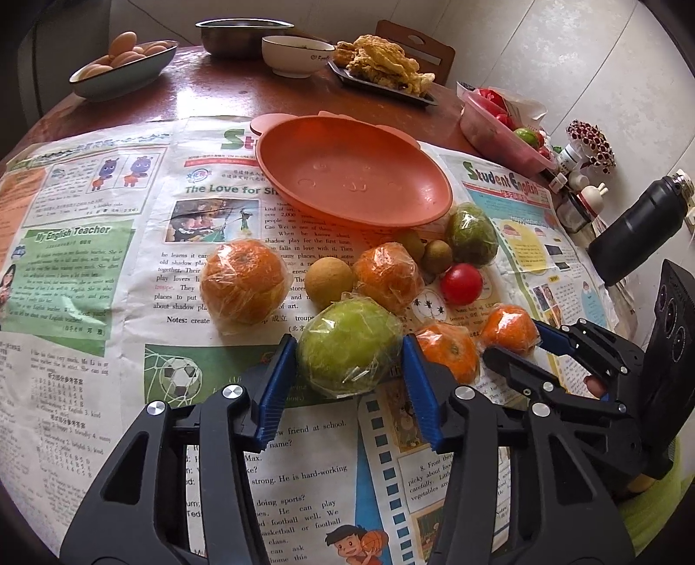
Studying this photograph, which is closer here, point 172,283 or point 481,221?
point 172,283

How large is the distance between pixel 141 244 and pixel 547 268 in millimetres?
384

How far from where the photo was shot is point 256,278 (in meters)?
0.104

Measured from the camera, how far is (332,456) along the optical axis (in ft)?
0.349

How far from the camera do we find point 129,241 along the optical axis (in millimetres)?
124

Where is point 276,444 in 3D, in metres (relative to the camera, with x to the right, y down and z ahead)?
(-0.032, 0.076, 0.102)

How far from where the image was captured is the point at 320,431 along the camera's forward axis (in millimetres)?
111

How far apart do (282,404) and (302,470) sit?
43 mm

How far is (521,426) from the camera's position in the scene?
6.2cm

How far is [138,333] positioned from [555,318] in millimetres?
345

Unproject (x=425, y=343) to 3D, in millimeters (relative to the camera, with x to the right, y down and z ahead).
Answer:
(37, 32, 124)

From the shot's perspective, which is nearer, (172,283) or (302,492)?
(302,492)

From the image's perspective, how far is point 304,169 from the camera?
0.643 feet

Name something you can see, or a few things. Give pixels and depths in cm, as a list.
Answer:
- wrapped green apple [350,348]: 10.0 cm

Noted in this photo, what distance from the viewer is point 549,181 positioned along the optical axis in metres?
0.473

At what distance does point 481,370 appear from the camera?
0.513ft

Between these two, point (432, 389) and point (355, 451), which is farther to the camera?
point (355, 451)

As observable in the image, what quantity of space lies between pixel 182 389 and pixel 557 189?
0.691 m
